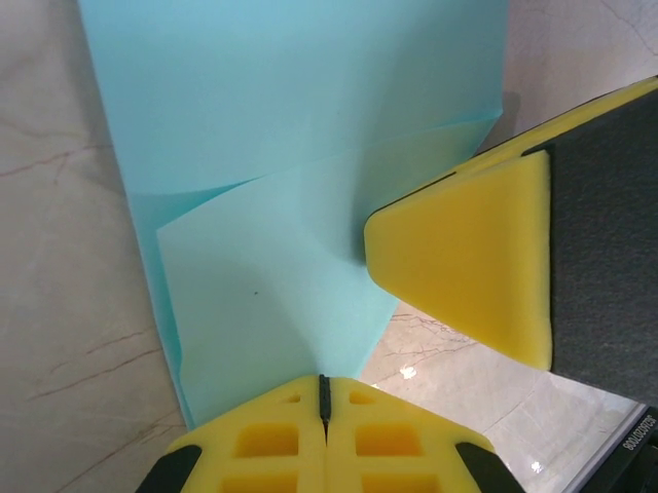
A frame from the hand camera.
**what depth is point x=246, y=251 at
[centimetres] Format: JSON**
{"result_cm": 7.6}

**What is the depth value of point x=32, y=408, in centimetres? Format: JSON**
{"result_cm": 6.1}

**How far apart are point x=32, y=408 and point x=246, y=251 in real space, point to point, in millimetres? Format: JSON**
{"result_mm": 41}

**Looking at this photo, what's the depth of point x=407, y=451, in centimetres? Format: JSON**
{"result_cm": 7.1}

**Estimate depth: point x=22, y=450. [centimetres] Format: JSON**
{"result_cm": 6.1}

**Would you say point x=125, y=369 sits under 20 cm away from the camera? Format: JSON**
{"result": true}

